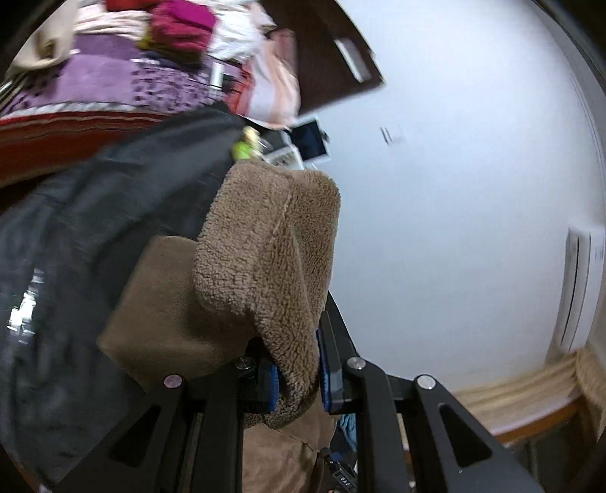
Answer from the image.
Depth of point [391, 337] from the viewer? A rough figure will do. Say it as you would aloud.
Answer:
One thousand three hundred thirty-five millimetres.
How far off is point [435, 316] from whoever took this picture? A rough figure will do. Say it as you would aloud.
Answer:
One thousand one hundred eighty-five millimetres.
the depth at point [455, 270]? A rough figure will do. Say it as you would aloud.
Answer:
One thousand sixty-six millimetres.
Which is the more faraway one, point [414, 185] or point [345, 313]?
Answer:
Point [345, 313].
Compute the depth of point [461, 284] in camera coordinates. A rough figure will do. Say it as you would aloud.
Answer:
One thousand sixty-nine millimetres.
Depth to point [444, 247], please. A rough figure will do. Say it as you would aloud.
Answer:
One thousand fifty-four millimetres.
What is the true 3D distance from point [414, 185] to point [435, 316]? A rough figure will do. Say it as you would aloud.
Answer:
Seven hundred seventy-three millimetres.
